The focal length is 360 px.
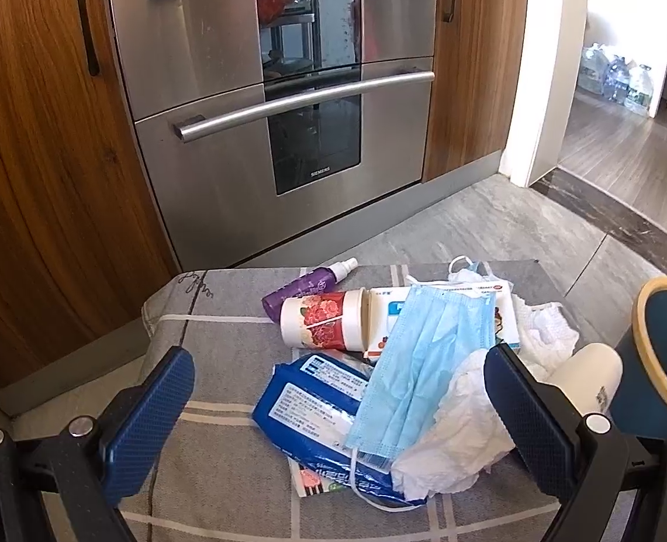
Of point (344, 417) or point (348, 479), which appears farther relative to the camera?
point (344, 417)

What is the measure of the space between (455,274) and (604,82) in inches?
129.93

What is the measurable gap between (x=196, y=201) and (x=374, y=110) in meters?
0.366

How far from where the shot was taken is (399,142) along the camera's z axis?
72.6cm

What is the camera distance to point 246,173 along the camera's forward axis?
0.552 m

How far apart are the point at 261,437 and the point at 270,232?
0.423 m

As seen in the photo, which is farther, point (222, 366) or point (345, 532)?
point (222, 366)

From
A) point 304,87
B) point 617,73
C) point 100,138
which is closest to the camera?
point 100,138

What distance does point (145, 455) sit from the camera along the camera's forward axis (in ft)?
0.243

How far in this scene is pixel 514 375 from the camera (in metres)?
0.089

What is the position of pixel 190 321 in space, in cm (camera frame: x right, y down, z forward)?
(-17.0, 6.2, 40.3)

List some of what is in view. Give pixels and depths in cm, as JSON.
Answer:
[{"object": "steel oven", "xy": [276, 67], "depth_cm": 46.8}, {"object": "blue mask", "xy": [422, 365], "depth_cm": 30.4}]

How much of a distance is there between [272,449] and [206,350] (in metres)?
0.137

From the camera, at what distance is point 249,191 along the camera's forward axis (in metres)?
0.577

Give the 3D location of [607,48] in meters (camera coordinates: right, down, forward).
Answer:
(2.419, -1.904, 1.996)

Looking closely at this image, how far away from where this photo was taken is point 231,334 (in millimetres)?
393

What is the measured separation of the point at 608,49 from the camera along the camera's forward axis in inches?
78.63

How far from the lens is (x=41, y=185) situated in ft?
1.134
